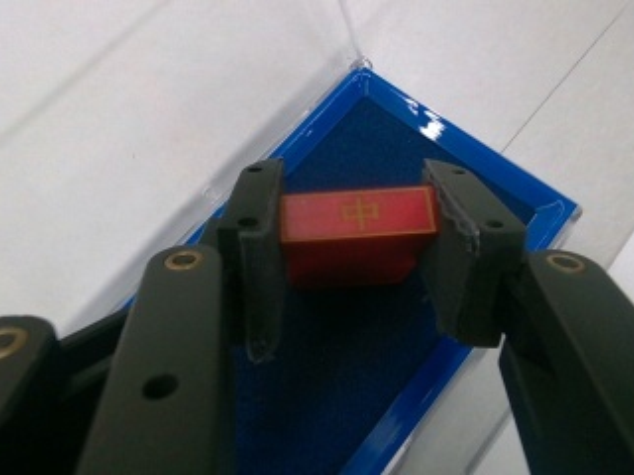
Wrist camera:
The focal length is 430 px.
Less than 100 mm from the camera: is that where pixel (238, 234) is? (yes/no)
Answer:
yes
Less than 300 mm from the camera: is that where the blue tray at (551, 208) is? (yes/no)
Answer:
yes
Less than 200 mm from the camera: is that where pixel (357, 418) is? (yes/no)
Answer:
yes
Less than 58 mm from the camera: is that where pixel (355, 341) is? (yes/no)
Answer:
no
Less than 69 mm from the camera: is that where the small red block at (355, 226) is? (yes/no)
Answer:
no
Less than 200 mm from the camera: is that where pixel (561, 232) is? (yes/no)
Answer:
yes
